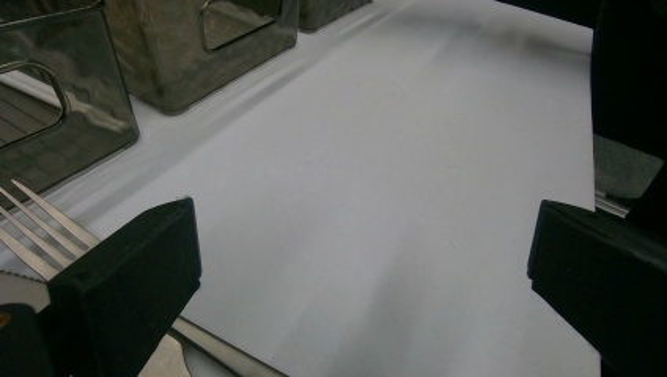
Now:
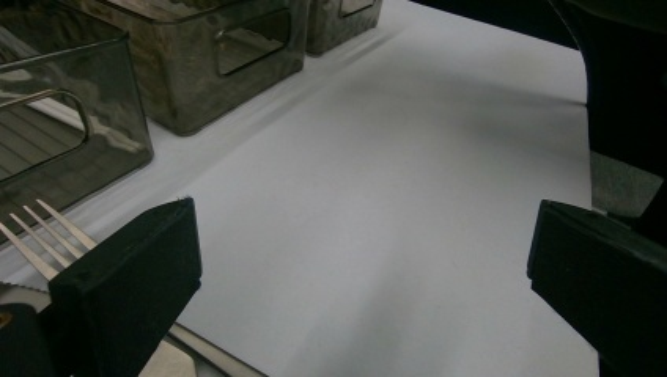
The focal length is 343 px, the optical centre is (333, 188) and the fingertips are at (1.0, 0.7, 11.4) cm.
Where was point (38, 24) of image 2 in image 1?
out of view
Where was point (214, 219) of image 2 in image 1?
[210, 203]
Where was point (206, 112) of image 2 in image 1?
[195, 90]
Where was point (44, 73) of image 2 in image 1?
[12, 42]
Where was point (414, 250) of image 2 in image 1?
[416, 234]
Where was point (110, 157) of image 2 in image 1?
[92, 137]
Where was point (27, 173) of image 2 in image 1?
[1, 152]
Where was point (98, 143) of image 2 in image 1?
[77, 121]
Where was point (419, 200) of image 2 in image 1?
[419, 180]
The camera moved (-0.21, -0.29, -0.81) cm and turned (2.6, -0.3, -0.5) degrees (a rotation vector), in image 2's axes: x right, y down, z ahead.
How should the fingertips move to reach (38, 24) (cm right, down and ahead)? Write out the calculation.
In image 1: out of view, so can't triangulate
Estimated depth ≈ 22.1 cm
Right of the camera ≈ -19.2 cm
Down from the camera ≈ -10.7 cm
From the fingertips = (right, down, depth) − fingertips = (-19.2, -10.7, 22.1) − (1.0, 0.7, 11.4) = (-20.2, -11.4, 10.7) cm
Would closing now pinch that exact spot? no
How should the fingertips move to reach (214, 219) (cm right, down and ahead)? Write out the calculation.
In image 1: (210, 203)
Lens distortion: small
With the camera's turn undone = (210, 203) rotated by (-2.6, 0.3, 0.5) degrees = (211, 218)
Disparity in x = 211 − 214 = -3 px, too small to triangulate
Estimated depth ≈ 19.1 cm
Right of the camera = (x − centre x) × depth / focal length = (214 − 333) × 19.1 / 343 = -6.6 cm
Down from the camera = (y − centre y) × depth / focal length = (219 − 188) × 19.1 / 343 = 1.7 cm
From the fingertips = (right, down, depth) − fingertips = (-6.6, 1.7, 19.1) − (1.0, 0.7, 11.4) = (-7.6, 1.0, 7.7) cm
Would closing now pinch that exact spot? no
